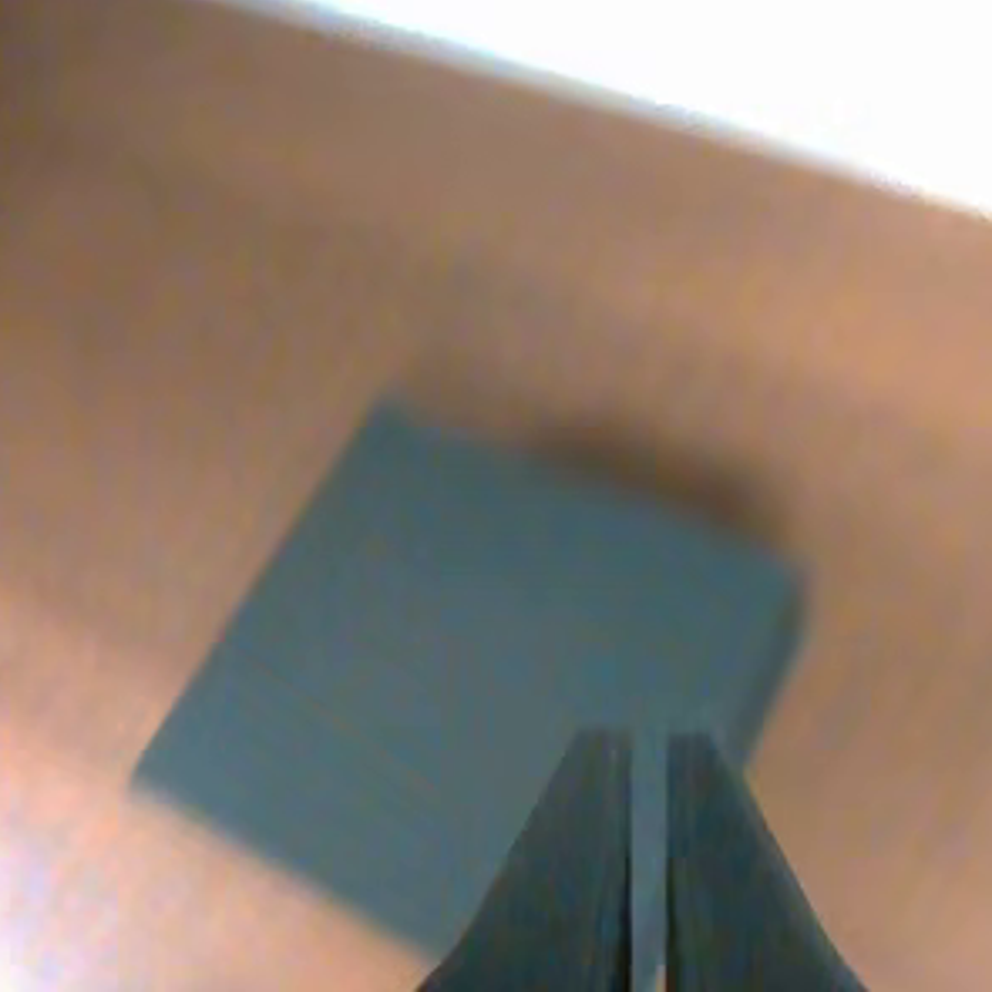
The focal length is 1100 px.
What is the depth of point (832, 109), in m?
0.604
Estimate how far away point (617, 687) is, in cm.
41.2
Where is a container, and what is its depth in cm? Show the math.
Pixel: (462, 687)
Edges: (354, 906), (608, 482)
Size in the image = sqrt((608 - 354)^2 + (906 - 482)^2) = 494 px
Physical size: about 18.4 cm
Distance = focal length * physical size / size in the image = 1100 * 18.4 / 494 = 41.0 cm
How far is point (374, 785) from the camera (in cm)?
40.7
